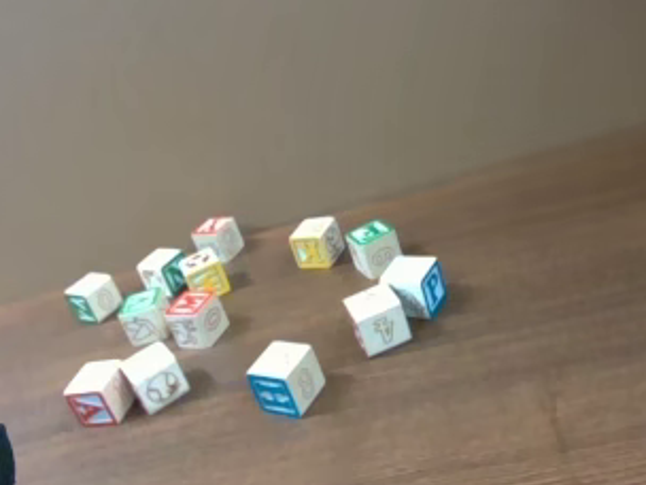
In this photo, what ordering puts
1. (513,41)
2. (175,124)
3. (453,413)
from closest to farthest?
(453,413) → (513,41) → (175,124)

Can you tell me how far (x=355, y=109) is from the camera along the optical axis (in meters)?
0.596

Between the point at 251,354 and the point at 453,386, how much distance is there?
151 mm

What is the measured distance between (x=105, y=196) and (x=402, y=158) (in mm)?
274

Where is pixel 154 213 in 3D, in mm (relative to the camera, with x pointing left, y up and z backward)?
(156, 27, -646)

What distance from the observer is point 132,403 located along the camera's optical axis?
0.463 meters

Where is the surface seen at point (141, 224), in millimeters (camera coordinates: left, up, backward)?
(169, 17, -651)

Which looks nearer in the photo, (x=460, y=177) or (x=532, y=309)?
(x=532, y=309)

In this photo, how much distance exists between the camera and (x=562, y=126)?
1.968ft

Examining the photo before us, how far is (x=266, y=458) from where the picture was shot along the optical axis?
15.00 inches

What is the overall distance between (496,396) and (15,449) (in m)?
0.315

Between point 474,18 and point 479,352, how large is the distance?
29.6 centimetres

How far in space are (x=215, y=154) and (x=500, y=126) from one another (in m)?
0.254

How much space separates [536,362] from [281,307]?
0.669 ft

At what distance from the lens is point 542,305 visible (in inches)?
16.53

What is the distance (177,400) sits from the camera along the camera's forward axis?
45.4cm

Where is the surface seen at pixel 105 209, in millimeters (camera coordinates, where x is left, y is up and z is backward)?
(200, 31, -644)

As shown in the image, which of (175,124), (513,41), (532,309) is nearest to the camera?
(532,309)

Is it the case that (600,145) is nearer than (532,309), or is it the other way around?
(532,309)

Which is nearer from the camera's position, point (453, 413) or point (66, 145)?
point (453, 413)

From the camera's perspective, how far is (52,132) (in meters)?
0.609

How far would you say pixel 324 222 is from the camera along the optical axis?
55.0cm

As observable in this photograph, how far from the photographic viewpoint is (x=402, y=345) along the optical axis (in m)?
0.428
